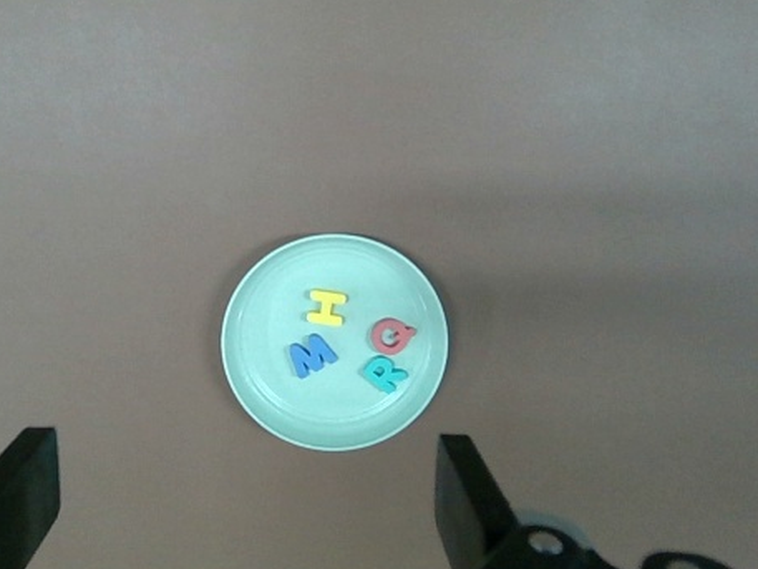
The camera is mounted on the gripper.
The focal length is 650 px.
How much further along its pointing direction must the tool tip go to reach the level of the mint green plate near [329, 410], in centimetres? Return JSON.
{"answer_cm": 41.9}
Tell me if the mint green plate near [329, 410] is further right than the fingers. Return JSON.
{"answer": true}
